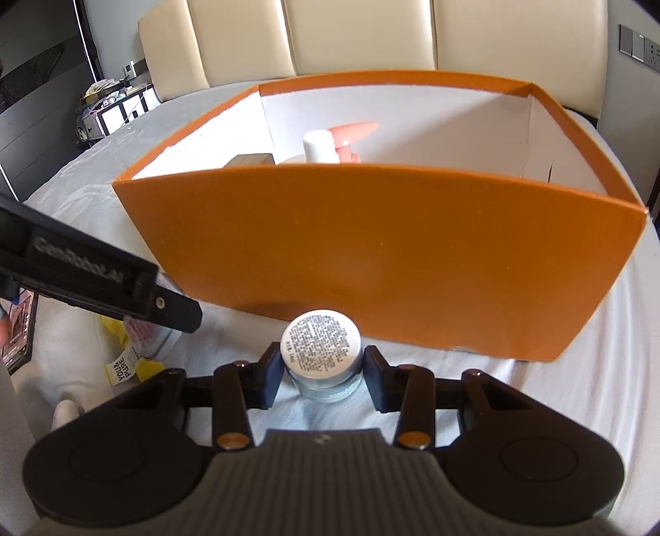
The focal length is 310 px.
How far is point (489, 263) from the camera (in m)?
0.114
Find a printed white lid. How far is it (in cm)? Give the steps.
Pixel: (321, 343)
Edge pixels: (284, 361), (359, 336)
Apparent size = sqrt((359 - 284)^2 + (361 - 336)^2) = 79 px
Physical size ≈ 3.1 cm
Depth = focal length * physical size / apparent size = 310 * 3.1 / 79 = 12.2 cm
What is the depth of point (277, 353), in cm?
11.6
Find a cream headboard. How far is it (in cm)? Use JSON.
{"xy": [198, 43], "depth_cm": 89.3}
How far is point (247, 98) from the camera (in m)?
0.273
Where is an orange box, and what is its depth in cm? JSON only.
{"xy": [482, 227], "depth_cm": 10.3}
